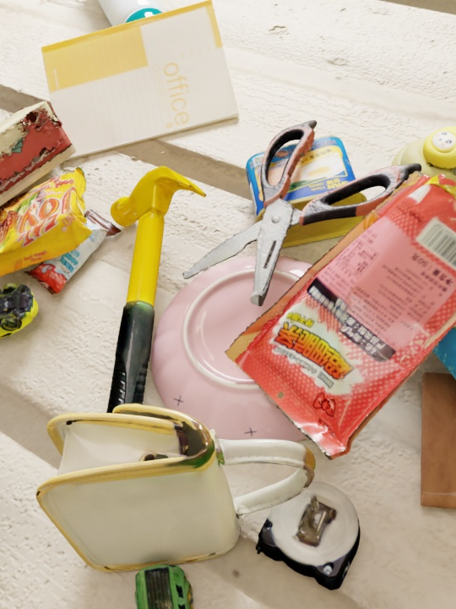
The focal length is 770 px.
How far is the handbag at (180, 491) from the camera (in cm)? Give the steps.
Opposite edges: (38, 487), (307, 486)
Real size across the view: about 18.7 cm
Size in the image = sqrt((307 - 38)^2 + (487 - 486)^2) = 269 px
Depth = focal length * real size / size in the image = 770 * 18.7 / 269 = 53.5 cm
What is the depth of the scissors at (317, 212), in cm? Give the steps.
Opposite edges: (252, 304), (417, 164)
Real size across the view: about 18.9 cm
Size in the image = sqrt((417 - 252)^2 + (304 - 164)^2) = 216 px
Depth = focal length * real size / size in the image = 770 * 18.9 / 216 = 67.4 cm
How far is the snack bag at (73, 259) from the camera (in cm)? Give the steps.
Opposite edges: (105, 218), (42, 284)
Real size across the view: about 9.2 cm
Size in the image = sqrt((105 - 42)^2 + (284 - 218)^2) = 91 px
Depth = focal length * real size / size in the image = 770 * 9.2 / 91 = 77.8 cm
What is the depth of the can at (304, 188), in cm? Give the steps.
Opposite edges: (252, 199), (355, 177)
Real size across the view: about 10.1 cm
Size in the image = sqrt((355 - 252)^2 + (199 - 177)^2) = 105 px
Depth = focal length * real size / size in the image = 770 * 10.1 / 105 = 74.1 cm
